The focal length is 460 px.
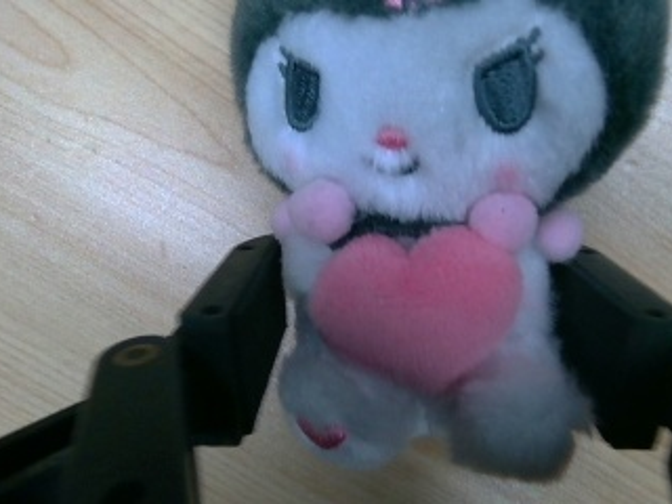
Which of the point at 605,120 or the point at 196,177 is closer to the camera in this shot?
the point at 605,120

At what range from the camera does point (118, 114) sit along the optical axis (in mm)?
118

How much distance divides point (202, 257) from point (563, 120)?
0.089 metres

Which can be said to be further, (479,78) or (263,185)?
(263,185)

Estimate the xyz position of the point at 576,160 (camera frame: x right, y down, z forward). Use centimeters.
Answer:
(3.8, -1.5, 7.0)

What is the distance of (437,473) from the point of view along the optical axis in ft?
0.399

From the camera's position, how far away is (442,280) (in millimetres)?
72

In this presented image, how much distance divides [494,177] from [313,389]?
4.8cm

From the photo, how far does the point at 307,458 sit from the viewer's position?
12.5 centimetres

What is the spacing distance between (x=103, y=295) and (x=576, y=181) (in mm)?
116

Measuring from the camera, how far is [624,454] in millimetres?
115

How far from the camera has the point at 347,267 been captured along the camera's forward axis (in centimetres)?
7.6

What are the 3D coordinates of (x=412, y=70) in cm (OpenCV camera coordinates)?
(1.2, -2.7, 6.7)

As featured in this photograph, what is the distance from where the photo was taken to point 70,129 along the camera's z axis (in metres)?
0.120

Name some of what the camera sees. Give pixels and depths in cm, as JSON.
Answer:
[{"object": "grey-white plush doll", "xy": [421, 211], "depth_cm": 7.5}]

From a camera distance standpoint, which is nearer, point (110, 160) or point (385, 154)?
point (385, 154)

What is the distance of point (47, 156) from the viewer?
121 millimetres

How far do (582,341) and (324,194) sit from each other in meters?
0.051
